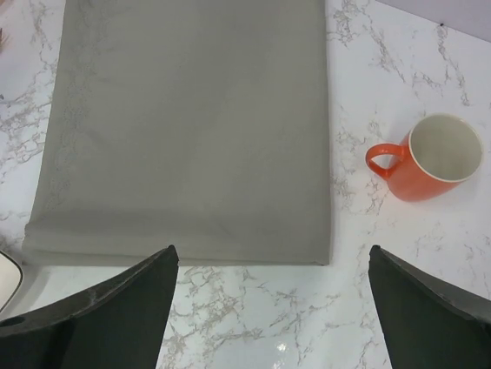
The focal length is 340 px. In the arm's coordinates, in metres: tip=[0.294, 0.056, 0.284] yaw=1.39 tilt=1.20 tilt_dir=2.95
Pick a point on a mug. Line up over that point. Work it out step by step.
Mug: at (439, 154)
Where the gripper would land: (263, 301)
Error right in the picture ≈ 0.216 m
Error up in the picture ≈ 0.173 m
Picture right, in the arm's axes = (cos(yaw), sin(yaw)) = (cos(1.39), sin(1.39)) = (0.180, 0.984)
Picture up, in the arm's axes = (-sin(yaw), cos(yaw)) = (-0.984, 0.180)
Move = error right × picture right + error up × picture up = 0.216 × (0.180, 0.984) + 0.173 × (-0.984, 0.180) = (-0.131, 0.244) m
Goal = tip + move = (0.294, 0.056) + (-0.131, 0.244) = (0.163, 0.300) m
Distance to move = √((-0.131)² + 0.244²) = 0.277 m
Lined up to begin with (within 0.02 m)? 0.277 ≥ 0.02, so no
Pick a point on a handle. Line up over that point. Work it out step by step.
Handle: at (383, 148)
Where the gripper would land: (263, 301)
Error right in the picture ≈ 0.129 m
Error up in the picture ≈ 0.157 m
Picture right, in the arm's axes = (cos(yaw), sin(yaw)) = (cos(1.39), sin(1.39)) = (0.180, 0.984)
Picture up, in the arm's axes = (-sin(yaw), cos(yaw)) = (-0.984, 0.180)
Move = error right × picture right + error up × picture up = 0.129 × (0.180, 0.984) + 0.157 × (-0.984, 0.180) = (-0.131, 0.155) m
Goal = tip + move = (0.294, 0.056) + (-0.131, 0.155) = (0.163, 0.211) m
Distance to move = √((-0.131)² + 0.155²) = 0.203 m
Lined up to begin with (within 0.02 m)? 0.203 ≥ 0.02, so no
